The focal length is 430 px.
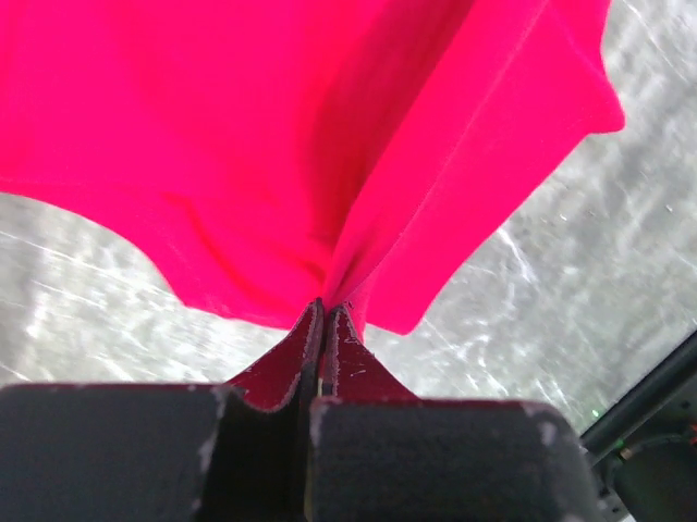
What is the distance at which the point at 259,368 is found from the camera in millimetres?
89

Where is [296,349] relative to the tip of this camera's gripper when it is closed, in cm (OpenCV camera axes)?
(-0.6, 0.2, -5.0)

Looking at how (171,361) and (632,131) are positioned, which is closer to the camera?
(632,131)

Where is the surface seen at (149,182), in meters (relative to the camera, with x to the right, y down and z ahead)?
(-0.094, -0.039, 0.203)

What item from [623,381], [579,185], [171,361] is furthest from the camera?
[623,381]

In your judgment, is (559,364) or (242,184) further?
(559,364)

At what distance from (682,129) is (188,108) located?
24.5 cm

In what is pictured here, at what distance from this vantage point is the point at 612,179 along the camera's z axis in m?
0.226

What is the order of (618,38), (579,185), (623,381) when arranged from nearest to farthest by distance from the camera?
(618,38) < (579,185) < (623,381)

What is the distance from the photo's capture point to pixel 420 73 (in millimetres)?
176

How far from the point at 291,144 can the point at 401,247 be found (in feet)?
0.251

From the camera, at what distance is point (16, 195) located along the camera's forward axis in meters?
0.214

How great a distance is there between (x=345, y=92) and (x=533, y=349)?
0.197m

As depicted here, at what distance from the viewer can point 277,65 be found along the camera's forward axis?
0.181 meters

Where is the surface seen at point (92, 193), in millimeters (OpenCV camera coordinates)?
(-125, -35, 207)

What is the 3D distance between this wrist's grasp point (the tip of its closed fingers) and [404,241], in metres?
0.086

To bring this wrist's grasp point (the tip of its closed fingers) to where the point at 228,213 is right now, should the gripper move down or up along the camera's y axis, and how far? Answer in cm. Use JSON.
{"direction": "up", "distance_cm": 4.3}

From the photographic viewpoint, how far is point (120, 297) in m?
0.241

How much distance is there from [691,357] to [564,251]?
5.06 inches

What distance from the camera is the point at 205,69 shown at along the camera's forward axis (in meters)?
0.184

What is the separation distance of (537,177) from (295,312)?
147mm

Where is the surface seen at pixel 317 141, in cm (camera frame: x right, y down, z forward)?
(-1.4, -5.6, 19.6)

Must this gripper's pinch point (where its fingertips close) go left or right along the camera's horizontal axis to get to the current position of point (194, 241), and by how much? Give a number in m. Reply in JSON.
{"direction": "left", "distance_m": 0.072}

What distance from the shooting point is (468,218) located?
22.4cm

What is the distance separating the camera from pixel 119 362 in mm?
260

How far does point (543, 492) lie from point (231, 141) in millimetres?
196

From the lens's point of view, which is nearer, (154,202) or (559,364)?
(154,202)
